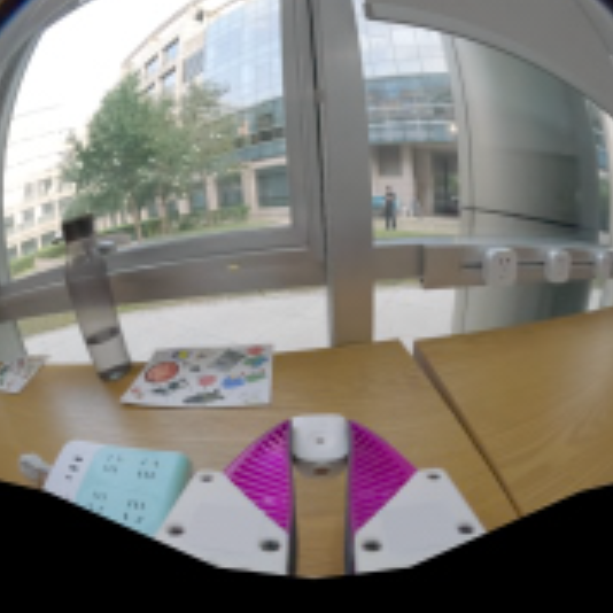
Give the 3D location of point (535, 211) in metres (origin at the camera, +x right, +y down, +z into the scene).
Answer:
(0.848, -0.353, 0.831)

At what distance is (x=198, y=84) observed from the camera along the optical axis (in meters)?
0.387

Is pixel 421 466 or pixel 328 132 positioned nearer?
pixel 421 466

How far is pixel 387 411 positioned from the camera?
31.4 cm

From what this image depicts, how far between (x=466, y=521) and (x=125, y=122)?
65.1 cm

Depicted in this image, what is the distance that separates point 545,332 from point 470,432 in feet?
1.029

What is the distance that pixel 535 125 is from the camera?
2.103 ft

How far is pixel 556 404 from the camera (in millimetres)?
254

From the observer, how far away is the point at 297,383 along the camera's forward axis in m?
0.377

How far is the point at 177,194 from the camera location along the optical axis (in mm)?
463

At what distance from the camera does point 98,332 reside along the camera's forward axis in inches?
14.42

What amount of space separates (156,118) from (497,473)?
2.258 ft

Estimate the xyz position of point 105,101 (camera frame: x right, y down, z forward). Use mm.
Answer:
(-398, -398, 370)

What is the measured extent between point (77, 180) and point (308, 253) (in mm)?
495

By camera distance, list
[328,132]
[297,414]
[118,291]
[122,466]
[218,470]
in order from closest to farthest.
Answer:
[122,466]
[218,470]
[297,414]
[328,132]
[118,291]

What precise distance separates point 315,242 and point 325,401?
242 mm

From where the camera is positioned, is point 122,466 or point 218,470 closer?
point 122,466

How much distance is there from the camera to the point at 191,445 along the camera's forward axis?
10.95 inches

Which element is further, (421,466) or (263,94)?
(263,94)

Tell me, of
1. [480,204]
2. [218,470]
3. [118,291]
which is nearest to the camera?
[218,470]

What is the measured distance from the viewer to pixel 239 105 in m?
0.410

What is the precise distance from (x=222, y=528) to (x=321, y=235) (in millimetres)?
422

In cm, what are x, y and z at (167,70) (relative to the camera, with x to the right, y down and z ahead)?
(-25.7, -42.6, 36.6)
